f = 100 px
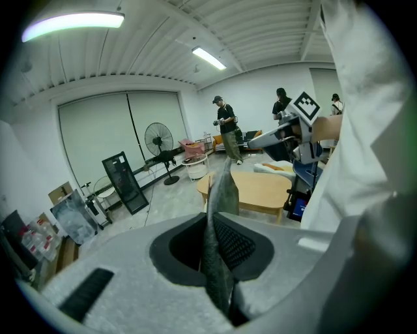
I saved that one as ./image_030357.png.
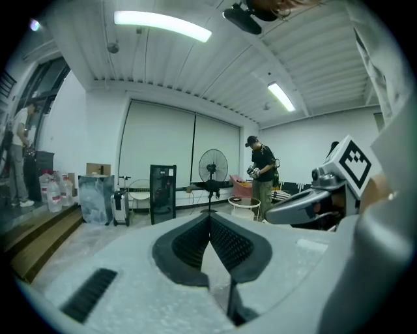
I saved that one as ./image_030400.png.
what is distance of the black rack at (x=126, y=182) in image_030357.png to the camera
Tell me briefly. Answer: About 1.35m.
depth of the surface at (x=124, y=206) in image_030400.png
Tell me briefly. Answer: Maybe 1.23m.
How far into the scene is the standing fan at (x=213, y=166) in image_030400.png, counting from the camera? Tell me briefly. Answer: 2.11m or so.
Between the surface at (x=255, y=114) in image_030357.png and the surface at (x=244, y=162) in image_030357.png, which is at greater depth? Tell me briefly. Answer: The surface at (x=255, y=114) in image_030357.png sits farther back.
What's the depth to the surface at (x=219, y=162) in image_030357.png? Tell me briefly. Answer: Its depth is about 2.98m.
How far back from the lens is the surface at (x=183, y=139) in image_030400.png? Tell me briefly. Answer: Its depth is about 2.53m.
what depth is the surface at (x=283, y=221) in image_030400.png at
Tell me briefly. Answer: It's roughly 0.11m from the lens.
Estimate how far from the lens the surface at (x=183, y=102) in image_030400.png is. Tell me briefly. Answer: 2.24m or so.
